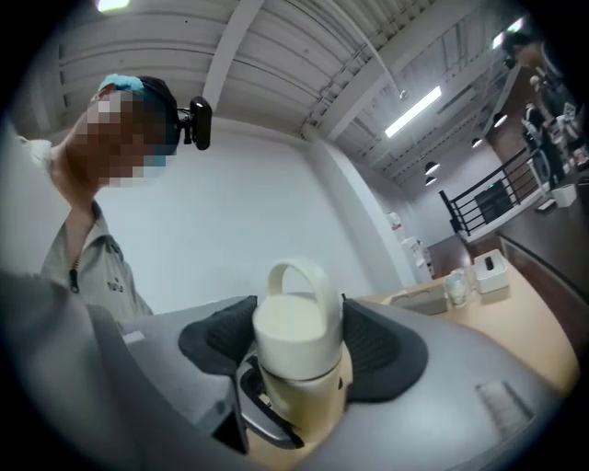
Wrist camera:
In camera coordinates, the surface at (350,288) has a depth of 107 cm.
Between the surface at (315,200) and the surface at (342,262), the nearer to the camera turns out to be the surface at (342,262).
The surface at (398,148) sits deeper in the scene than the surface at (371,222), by 168 cm.
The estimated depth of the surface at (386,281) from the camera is 120 cm.
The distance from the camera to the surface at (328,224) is 127 cm.
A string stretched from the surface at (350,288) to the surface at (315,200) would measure 86 cm.
